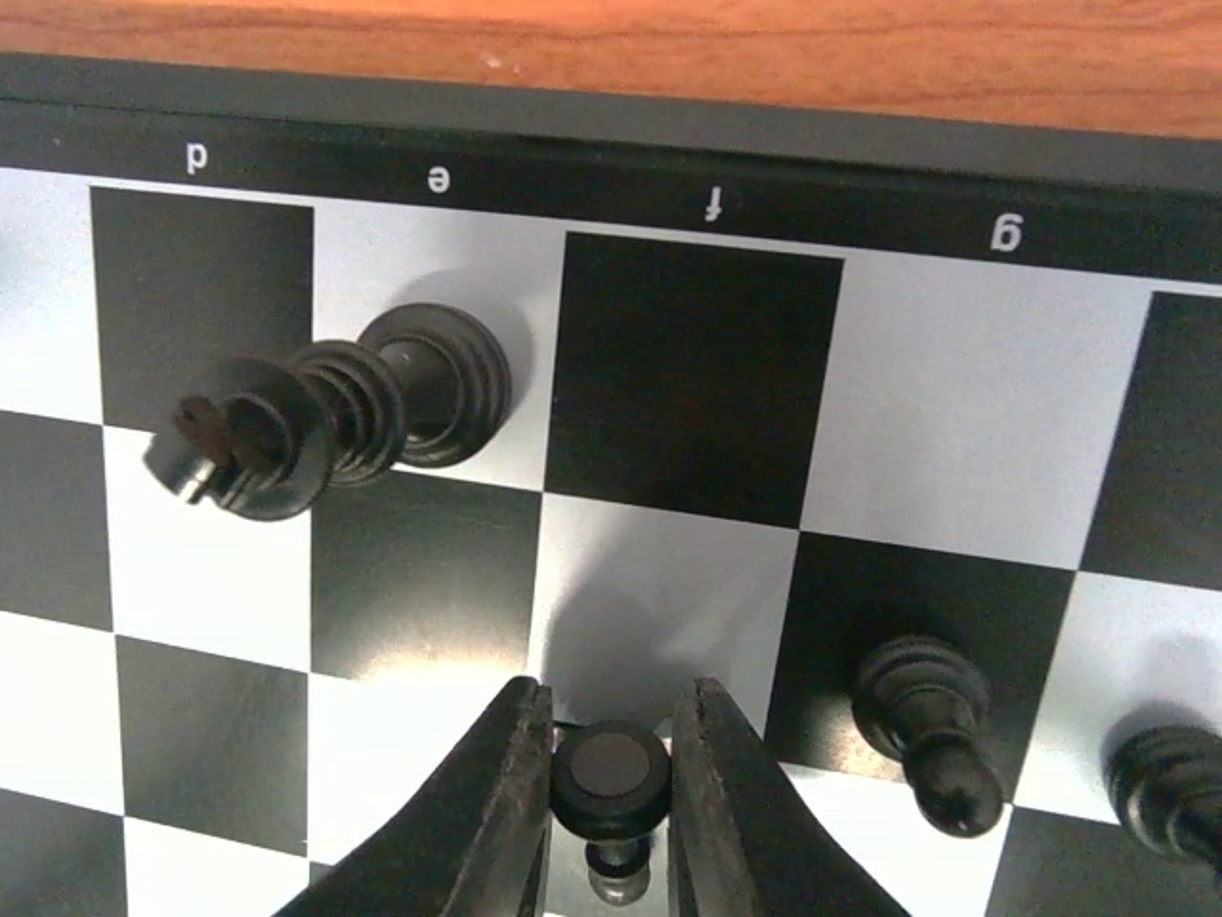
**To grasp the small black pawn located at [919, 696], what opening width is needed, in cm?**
2.1 centimeters

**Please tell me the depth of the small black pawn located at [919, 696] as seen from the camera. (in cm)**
8.3 centimeters

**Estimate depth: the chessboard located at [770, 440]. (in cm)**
8.7 centimeters

